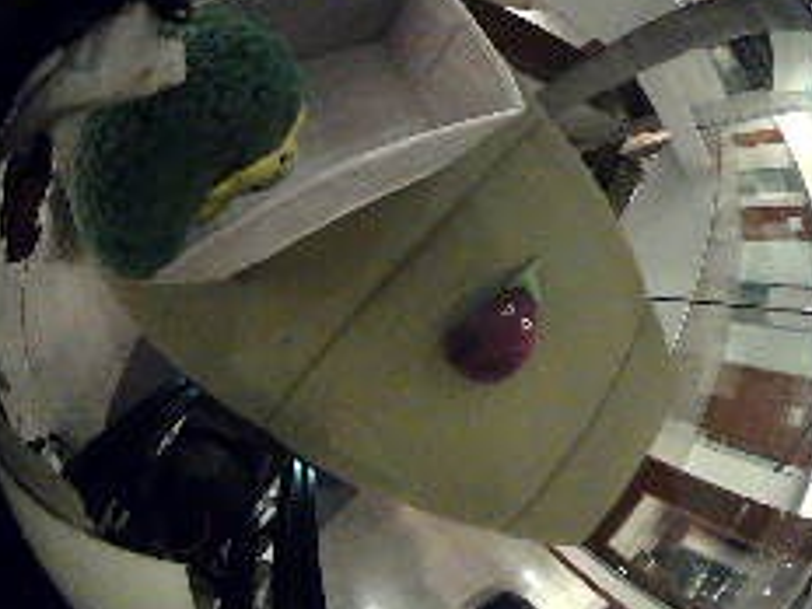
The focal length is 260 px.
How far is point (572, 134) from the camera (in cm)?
479.9
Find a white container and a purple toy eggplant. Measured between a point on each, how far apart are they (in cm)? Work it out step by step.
White container: at (407, 82), depth ≈ 28.7 cm
Purple toy eggplant: at (491, 344), depth ≈ 30.5 cm
Difference in the image plane ≈ 37.5 cm
Depth difference = 30.5 - 28.7 = 1.8 cm
Straight-line distance = sqrt(difference in the image plane^2 + depth difference^2) = sqrt(37.5^2 + 1.8^2) = 37.5 cm
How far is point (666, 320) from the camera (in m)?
2.00
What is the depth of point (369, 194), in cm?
26.0
